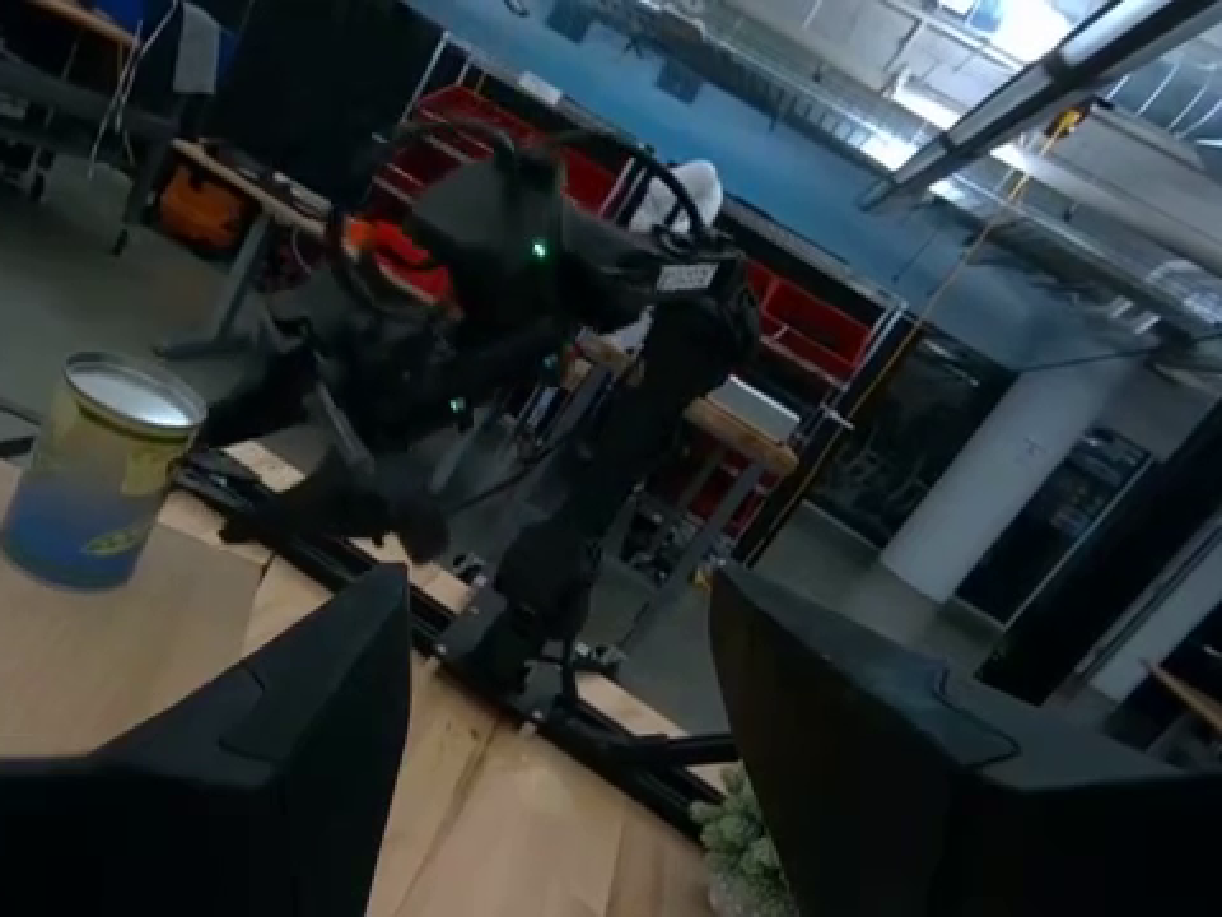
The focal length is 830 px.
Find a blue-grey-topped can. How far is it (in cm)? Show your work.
Location: (123, 421)
Edges: (57, 581), (144, 366)
Size in the image = sqrt((144 - 57)^2 + (581 - 366)^2) = 232 px
Actual size: about 11.2 cm
Distance from the camera = focal length * actual size / size in the image = 830 * 11.2 / 232 = 40.1 cm
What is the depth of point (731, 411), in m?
2.686
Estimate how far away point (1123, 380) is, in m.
5.123
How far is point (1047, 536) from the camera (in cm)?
535.7
